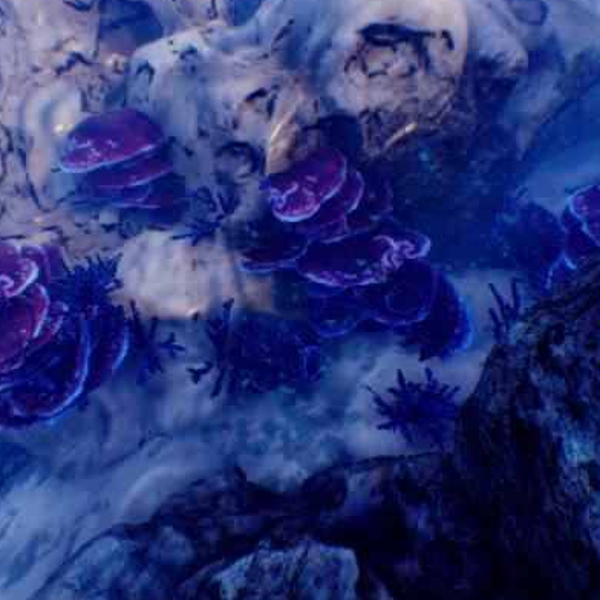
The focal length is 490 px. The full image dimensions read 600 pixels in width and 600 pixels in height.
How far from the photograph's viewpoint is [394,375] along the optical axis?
156 inches

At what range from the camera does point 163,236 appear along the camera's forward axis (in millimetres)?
4547

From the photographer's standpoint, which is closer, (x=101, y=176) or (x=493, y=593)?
(x=493, y=593)

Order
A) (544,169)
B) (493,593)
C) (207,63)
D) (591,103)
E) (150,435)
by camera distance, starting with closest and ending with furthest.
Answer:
(493,593) → (150,435) → (207,63) → (591,103) → (544,169)

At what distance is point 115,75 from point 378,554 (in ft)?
17.3

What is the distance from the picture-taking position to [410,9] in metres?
3.75

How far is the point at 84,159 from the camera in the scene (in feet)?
14.4

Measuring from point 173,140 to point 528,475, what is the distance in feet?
12.2

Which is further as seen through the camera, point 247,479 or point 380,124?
point 380,124

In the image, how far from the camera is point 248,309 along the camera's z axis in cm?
432

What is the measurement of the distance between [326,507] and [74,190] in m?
3.95

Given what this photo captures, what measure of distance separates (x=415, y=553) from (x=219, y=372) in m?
2.13

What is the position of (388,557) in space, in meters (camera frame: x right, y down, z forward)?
(0.43, 1.28, 2.48)

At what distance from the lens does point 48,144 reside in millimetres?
4890

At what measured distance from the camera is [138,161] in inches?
173

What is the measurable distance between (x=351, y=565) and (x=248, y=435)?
4.90ft

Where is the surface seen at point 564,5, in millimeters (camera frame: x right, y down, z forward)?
(2731, -3074, 5257)

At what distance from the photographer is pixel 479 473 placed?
2.31 meters

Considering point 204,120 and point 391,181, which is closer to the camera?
point 204,120

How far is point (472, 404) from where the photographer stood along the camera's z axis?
235 cm

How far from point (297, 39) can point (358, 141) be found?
1123 millimetres

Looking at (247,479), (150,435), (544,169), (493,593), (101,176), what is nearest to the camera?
(493,593)

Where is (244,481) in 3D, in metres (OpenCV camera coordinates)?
(-0.38, 1.20, 3.23)
